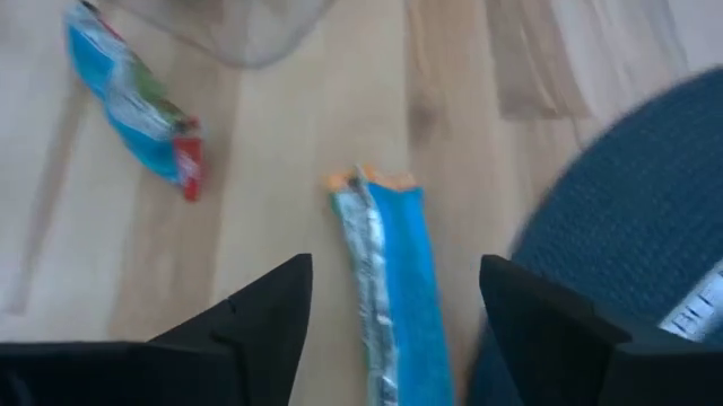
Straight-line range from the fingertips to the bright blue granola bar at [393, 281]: 29 millimetres.
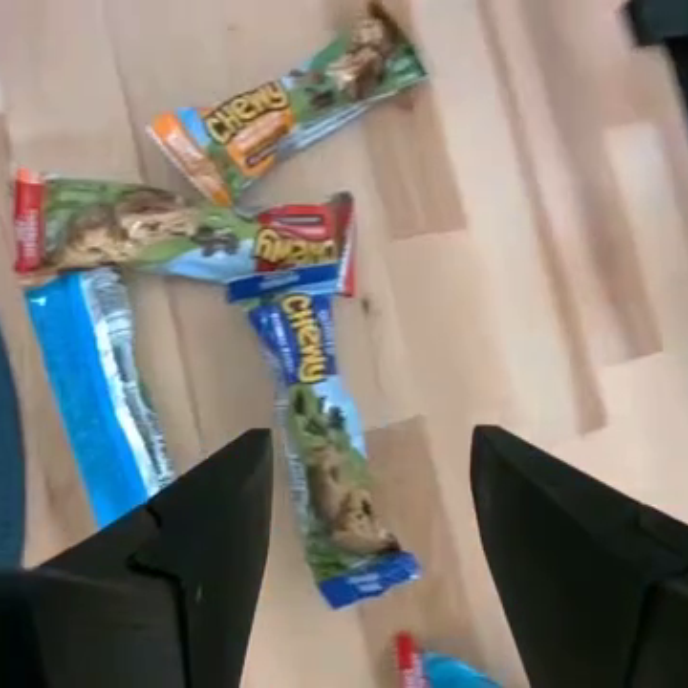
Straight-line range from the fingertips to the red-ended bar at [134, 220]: 143 millimetres.
